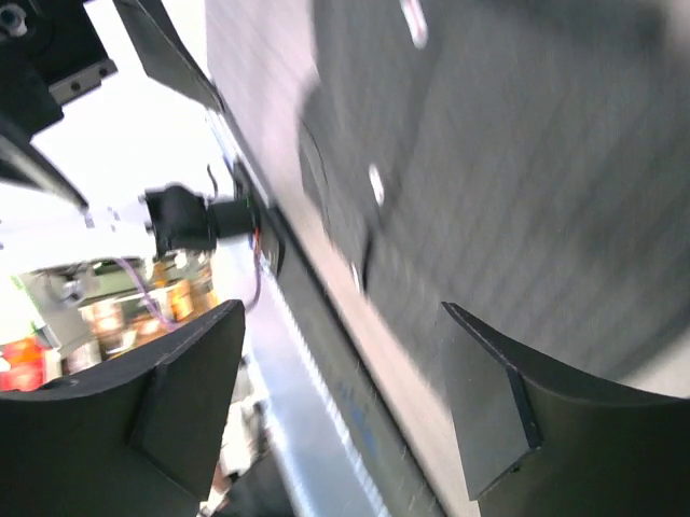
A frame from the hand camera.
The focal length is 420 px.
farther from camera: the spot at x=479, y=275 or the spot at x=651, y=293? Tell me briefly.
It would be the spot at x=479, y=275.
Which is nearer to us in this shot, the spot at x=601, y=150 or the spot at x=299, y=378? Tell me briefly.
The spot at x=601, y=150 sits closer.
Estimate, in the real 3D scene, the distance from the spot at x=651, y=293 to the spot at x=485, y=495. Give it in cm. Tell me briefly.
Roughly 11.6cm.
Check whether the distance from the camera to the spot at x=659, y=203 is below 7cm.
No.
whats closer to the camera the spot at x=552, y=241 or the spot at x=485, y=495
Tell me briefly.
Looks like the spot at x=485, y=495.
